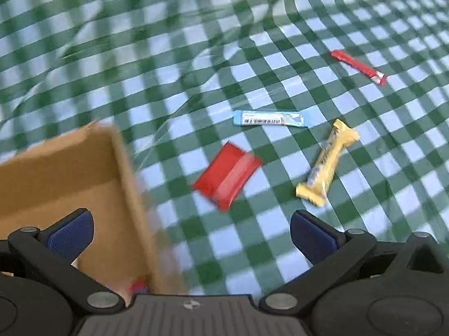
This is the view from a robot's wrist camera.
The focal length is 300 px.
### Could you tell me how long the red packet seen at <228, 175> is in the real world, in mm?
79 millimeters.

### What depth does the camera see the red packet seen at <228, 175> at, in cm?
Roughly 37 centimeters from the viewpoint.

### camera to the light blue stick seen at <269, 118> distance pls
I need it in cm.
40 centimeters.

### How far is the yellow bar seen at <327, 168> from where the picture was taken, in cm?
33 centimeters or so.

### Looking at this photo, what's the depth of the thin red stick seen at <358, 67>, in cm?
42 centimeters from the camera.

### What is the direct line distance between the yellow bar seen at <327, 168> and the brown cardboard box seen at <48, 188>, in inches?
They're about 13 inches apart.

